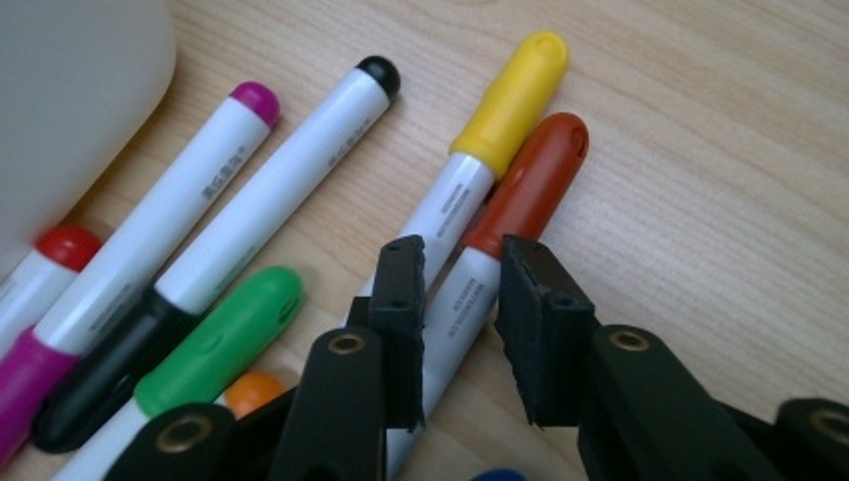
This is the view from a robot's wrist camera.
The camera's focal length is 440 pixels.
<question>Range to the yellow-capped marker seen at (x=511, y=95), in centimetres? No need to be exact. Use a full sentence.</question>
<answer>The camera is separated from the yellow-capped marker seen at (x=511, y=95) by 12 cm.</answer>
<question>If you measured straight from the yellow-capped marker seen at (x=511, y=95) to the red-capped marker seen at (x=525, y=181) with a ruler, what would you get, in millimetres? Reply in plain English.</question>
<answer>Straight-line distance, the yellow-capped marker seen at (x=511, y=95) to the red-capped marker seen at (x=525, y=181): 25 mm.</answer>
